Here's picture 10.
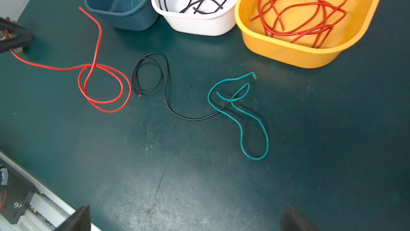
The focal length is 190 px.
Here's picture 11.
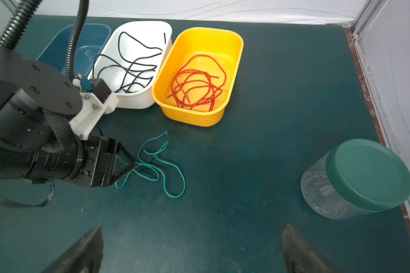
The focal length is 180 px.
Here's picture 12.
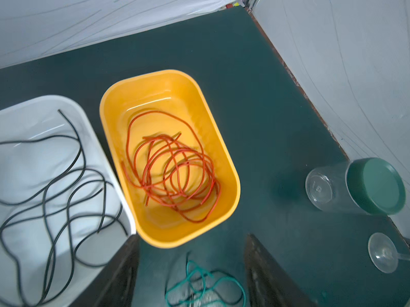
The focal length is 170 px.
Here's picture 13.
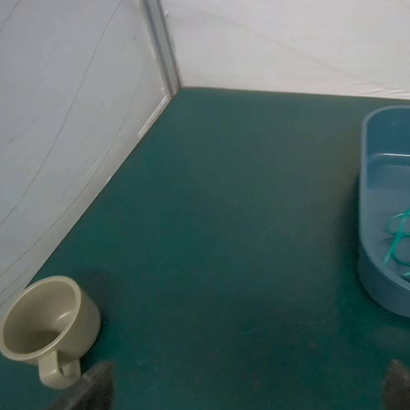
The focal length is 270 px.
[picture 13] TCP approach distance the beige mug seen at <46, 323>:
13.6 cm.
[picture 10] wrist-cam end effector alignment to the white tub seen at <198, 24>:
2.6 cm to the right and 5.7 cm up.
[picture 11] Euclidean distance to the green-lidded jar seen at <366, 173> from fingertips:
24.0 cm.
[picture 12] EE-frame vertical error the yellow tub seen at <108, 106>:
2.2 cm up.
